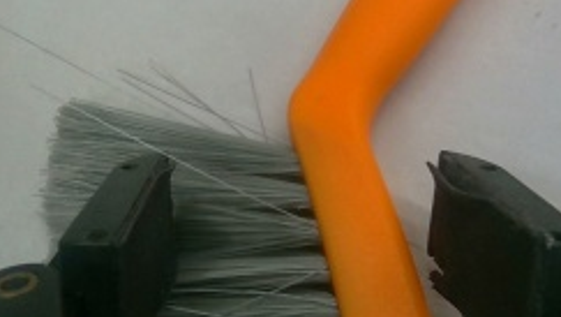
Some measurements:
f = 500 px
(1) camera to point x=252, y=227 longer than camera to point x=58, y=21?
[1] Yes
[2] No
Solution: [2] No
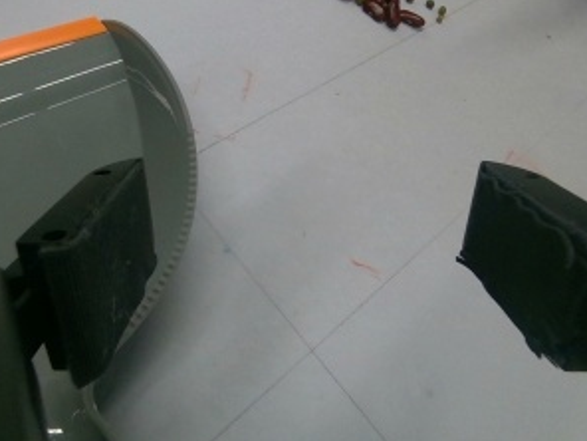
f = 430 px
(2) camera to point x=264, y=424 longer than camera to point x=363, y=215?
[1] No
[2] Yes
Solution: [1] No
